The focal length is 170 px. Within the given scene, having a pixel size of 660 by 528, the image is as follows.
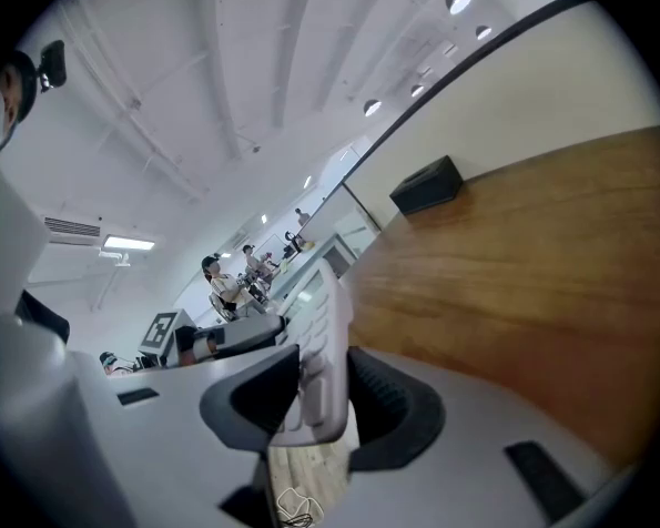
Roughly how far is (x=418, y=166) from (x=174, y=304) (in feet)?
17.620

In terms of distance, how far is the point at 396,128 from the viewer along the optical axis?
443 mm

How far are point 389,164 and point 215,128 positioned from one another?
337.9 cm

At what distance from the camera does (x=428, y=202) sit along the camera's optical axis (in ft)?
1.478

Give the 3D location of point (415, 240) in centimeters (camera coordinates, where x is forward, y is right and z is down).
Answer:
(40.0, 21.8, -6.1)

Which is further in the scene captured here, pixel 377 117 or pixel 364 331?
pixel 377 117

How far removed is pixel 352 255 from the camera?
5.000 ft

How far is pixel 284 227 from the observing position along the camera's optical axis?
4307 millimetres

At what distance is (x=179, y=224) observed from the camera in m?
2.989

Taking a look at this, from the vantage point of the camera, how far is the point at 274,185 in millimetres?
3837

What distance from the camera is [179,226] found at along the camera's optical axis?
3003mm

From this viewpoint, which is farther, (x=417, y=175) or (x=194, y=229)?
(x=194, y=229)

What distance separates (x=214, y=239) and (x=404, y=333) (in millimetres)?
4458

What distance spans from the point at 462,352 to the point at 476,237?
0.677ft

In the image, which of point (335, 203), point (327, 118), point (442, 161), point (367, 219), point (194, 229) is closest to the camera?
point (442, 161)

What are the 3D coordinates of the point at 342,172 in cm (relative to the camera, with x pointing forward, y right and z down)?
(463.3, 37.4, -273.8)

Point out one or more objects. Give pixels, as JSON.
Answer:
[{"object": "calculator", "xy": [317, 352]}]

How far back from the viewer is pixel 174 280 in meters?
3.220
